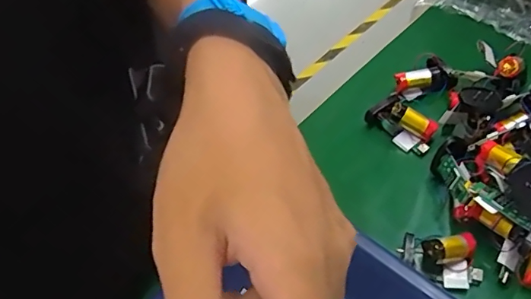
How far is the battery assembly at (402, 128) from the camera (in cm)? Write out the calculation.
Opposite edges: (371, 106), (429, 148)
Actual size ≈ 5.5 cm
Size in the image = √((429 − 371)² + (148 − 106)²) = 72 px
Focal length ≈ 490 px
Distance from the camera = focal length × actual size / size in the image = 490 × 5.5 / 72 = 37.4 cm
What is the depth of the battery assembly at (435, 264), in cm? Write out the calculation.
Opposite edges: (397, 250), (475, 250)
Actual size ≈ 4.9 cm
Size in the image = 475 − 397 = 78 px
Distance from the camera = focal length × actual size / size in the image = 490 × 4.9 / 78 = 30.8 cm
